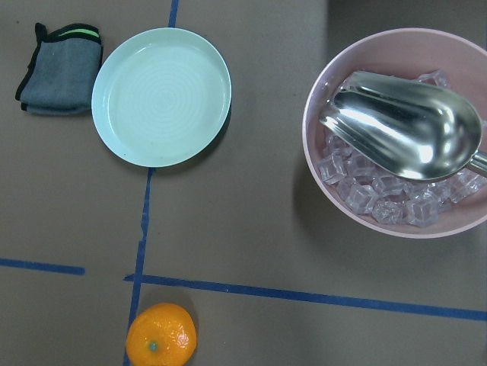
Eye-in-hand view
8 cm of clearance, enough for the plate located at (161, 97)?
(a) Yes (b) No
(b) No
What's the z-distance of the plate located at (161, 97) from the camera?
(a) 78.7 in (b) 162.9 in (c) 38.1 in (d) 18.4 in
(d) 18.4 in
